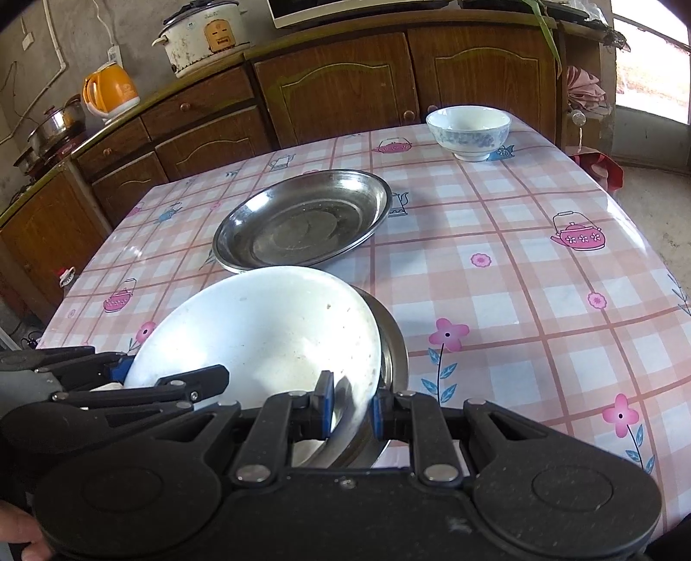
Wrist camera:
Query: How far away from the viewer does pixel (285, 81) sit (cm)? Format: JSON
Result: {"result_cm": 63.3}
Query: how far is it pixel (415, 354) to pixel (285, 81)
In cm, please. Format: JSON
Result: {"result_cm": 72.5}
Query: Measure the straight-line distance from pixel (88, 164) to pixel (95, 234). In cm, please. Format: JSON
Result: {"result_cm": 28.5}
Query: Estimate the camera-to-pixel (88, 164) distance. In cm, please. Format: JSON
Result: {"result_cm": 78.7}
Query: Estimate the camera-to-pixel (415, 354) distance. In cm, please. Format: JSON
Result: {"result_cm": 23.0}
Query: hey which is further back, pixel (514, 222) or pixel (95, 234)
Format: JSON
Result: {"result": "pixel (95, 234)"}
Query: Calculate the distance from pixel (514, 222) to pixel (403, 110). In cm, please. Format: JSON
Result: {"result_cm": 52.0}
